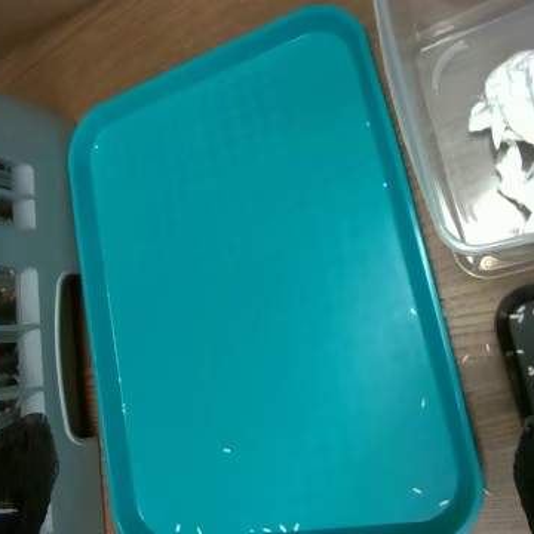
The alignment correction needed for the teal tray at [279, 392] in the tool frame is 0.5 cm to the left and 17.6 cm down.
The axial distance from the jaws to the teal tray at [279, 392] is 23.0 cm.
